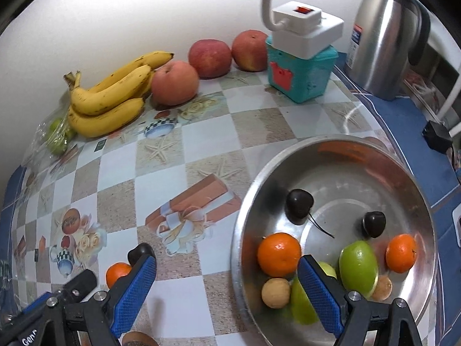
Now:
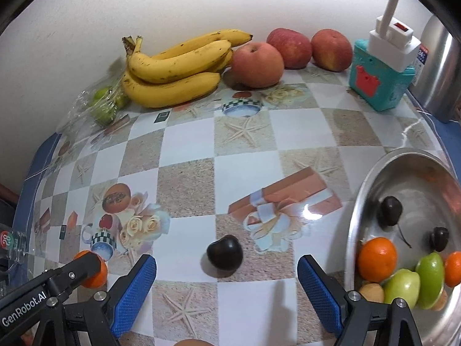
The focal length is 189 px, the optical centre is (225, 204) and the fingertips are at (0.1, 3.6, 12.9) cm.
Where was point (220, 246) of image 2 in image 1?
[135, 252]
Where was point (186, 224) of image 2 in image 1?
[117, 237]
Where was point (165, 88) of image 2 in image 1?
[100, 119]
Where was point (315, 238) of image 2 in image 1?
[216, 238]
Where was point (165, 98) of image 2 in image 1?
[100, 128]
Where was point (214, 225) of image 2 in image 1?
[136, 235]
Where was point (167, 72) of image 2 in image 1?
[99, 105]
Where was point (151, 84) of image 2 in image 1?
[90, 116]
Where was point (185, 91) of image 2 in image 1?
[115, 120]
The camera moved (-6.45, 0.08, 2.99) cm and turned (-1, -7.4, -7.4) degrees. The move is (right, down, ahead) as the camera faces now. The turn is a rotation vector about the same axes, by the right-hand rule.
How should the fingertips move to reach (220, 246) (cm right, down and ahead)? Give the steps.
Match in image 1: (135, 252)
Lens distortion: too large to triangulate
Depth ≈ 13.7 cm
Right of the camera = (x - centre x) * depth / focal length = (220 - 225) * 13.7 / 189 = -0.4 cm
Down from the camera = (y - centre y) * depth / focal length = (246 - 204) * 13.7 / 189 = 3.0 cm
Offset = (right, down, depth) - fingertips = (-0.4, 3.0, 13.7) - (0.1, 3.6, 12.9) = (-0.5, -0.6, 0.8) cm
Would the fingertips close on that exact spot? maybe
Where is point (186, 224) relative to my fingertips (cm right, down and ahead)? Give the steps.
Match in image 1: (117, 237)
Lens distortion: too large to triangulate
Depth ≈ 17.4 cm
Right of the camera = (x - centre x) * depth / focal length = (186 - 225) * 17.4 / 189 = -3.6 cm
Down from the camera = (y - centre y) * depth / focal length = (224 - 204) * 17.4 / 189 = 1.8 cm
Offset = (right, down, depth) - fingertips = (-3.6, 1.8, 17.4) - (0.1, 3.6, 12.9) = (-3.7, -1.8, 4.5) cm
Would the fingertips close on that exact spot? no
